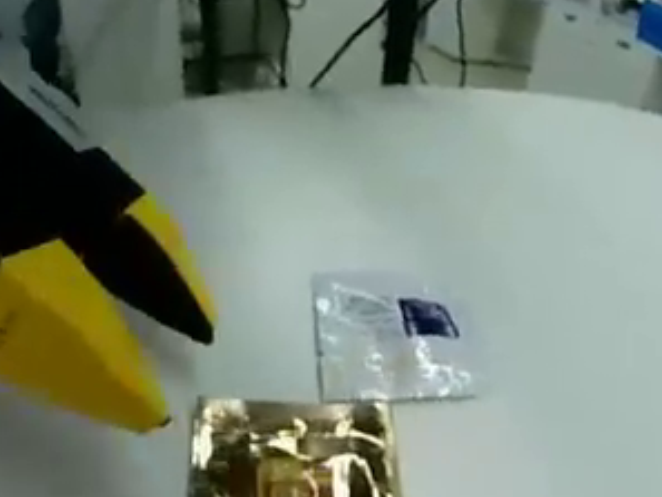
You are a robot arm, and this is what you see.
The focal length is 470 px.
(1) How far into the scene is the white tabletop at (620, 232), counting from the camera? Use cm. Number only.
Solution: 26.8
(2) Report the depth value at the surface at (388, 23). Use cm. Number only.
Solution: 53.6
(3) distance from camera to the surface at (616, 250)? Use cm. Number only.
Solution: 25.0
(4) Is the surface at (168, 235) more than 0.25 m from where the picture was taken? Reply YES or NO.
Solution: NO.
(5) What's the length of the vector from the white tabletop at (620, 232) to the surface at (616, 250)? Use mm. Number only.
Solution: 27
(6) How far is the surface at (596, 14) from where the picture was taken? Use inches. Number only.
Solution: 81.7
